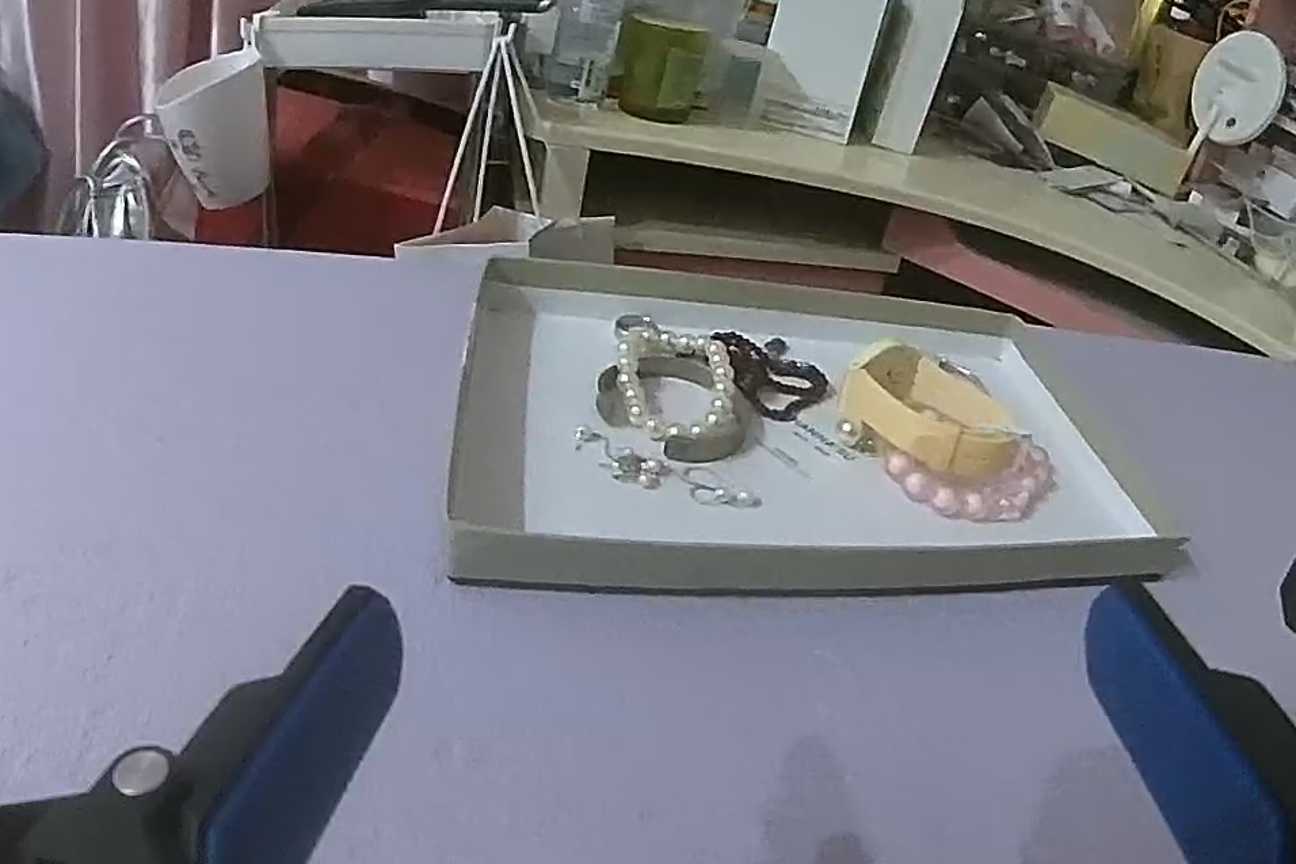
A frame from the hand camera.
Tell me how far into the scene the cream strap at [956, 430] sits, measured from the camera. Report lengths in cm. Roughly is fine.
34

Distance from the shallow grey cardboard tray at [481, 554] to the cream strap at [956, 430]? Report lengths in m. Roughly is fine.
0.19

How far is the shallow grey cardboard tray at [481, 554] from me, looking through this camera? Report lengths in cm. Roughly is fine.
25

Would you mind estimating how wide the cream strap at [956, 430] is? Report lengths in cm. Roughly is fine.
8

